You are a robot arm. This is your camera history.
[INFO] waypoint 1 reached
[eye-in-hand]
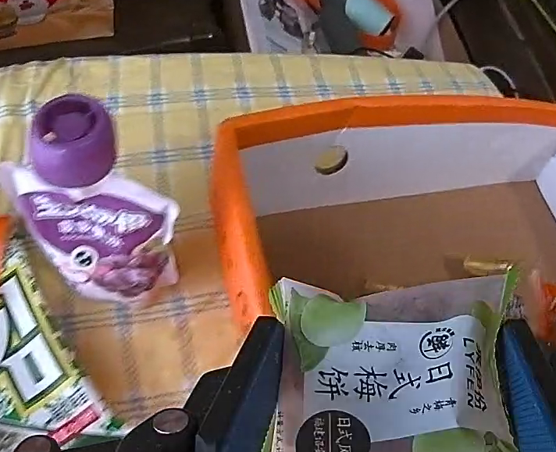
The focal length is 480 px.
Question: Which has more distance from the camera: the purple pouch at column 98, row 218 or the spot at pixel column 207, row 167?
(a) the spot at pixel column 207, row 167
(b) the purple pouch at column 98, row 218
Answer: (a) the spot at pixel column 207, row 167

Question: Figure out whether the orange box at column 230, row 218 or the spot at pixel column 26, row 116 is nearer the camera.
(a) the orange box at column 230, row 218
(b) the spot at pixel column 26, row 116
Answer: (a) the orange box at column 230, row 218

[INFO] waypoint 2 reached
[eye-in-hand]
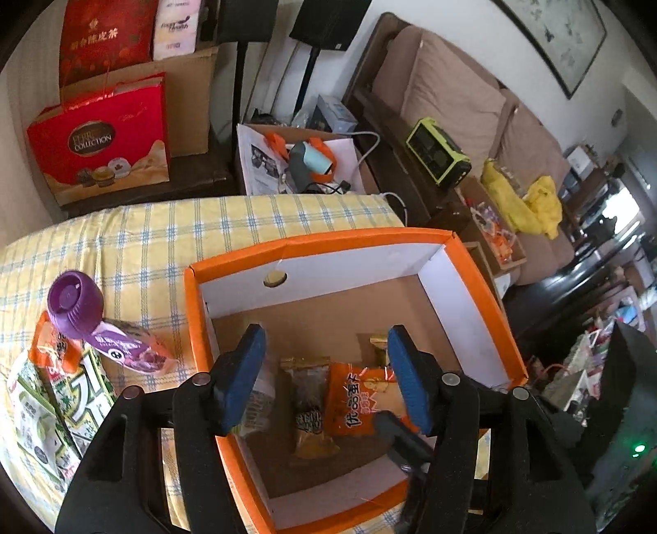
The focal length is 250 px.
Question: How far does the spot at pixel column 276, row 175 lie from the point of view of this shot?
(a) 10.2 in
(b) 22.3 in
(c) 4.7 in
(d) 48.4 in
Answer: (b) 22.3 in

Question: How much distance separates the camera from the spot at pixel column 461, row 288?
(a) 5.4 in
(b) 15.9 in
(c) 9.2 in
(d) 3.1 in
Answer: (c) 9.2 in

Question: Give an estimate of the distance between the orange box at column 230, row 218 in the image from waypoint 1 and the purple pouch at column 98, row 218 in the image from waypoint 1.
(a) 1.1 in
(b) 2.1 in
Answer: (b) 2.1 in

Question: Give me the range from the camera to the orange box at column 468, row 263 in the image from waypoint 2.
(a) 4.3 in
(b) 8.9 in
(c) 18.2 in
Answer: (b) 8.9 in

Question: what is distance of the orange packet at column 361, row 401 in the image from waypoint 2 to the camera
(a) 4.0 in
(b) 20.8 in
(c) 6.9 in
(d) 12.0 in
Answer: (c) 6.9 in

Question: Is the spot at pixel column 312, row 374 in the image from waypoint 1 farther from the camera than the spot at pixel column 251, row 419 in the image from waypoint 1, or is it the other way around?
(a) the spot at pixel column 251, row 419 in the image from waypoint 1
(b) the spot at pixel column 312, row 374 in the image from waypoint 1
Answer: (b) the spot at pixel column 312, row 374 in the image from waypoint 1

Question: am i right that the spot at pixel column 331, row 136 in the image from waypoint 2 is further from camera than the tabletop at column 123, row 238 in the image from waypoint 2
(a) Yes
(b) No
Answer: (a) Yes

